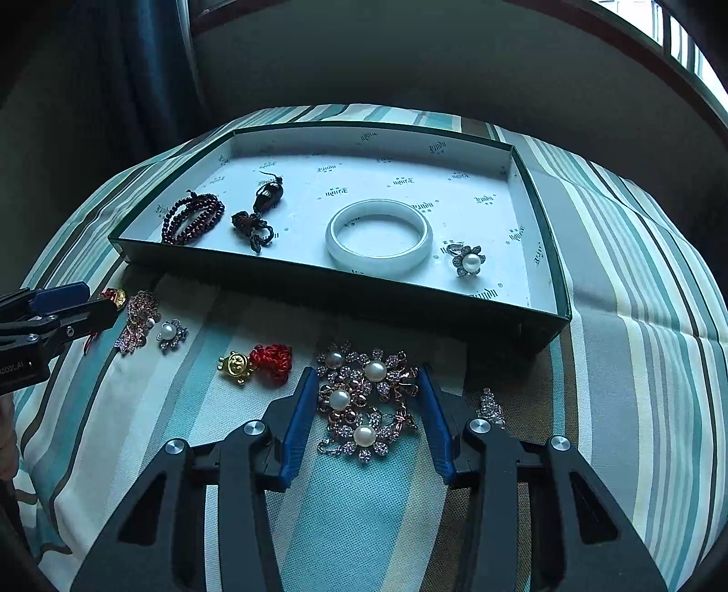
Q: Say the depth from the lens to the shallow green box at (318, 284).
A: About 12.9 cm.
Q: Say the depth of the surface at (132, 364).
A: About 13.1 cm.
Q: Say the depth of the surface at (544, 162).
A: About 32.3 cm.
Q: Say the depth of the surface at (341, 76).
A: About 57.7 cm.
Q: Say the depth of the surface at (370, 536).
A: About 8.5 cm.
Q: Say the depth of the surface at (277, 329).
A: About 14.6 cm.
